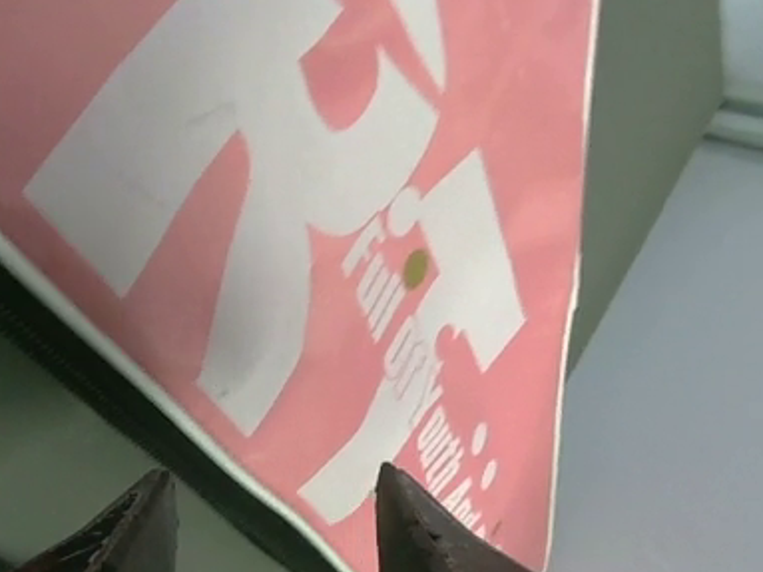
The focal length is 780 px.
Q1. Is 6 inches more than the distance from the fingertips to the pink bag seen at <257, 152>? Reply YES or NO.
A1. YES

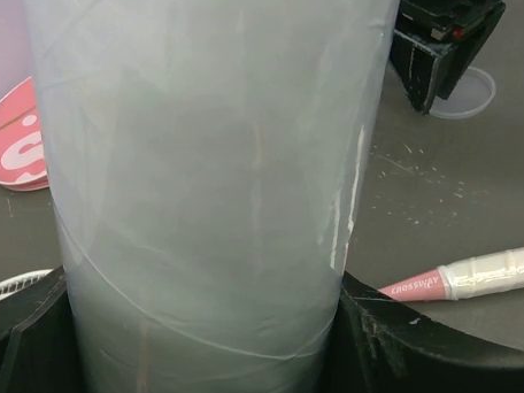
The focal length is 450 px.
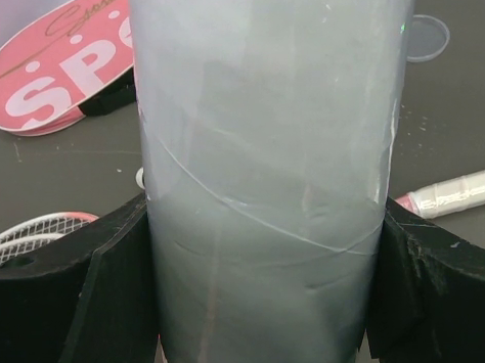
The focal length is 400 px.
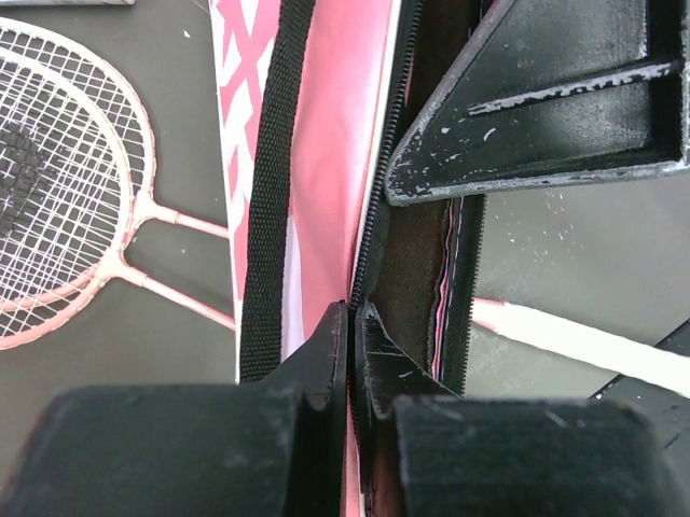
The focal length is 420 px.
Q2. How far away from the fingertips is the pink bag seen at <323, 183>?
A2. I estimate 1.9 inches.

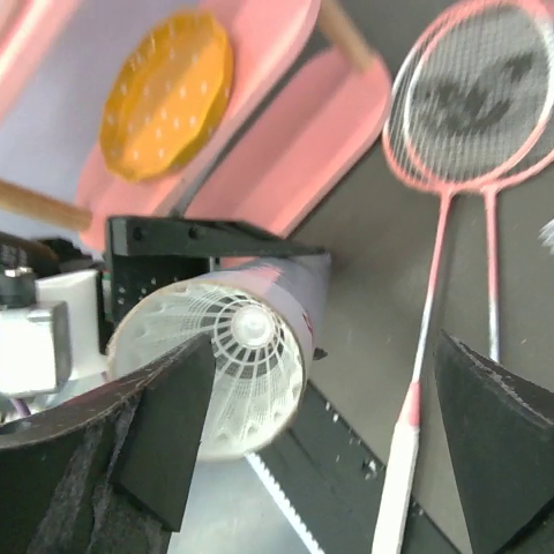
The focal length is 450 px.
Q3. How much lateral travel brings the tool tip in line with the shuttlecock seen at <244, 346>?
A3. Roughly 1.3 inches to the left for the shuttlecock seen at <244, 346>.

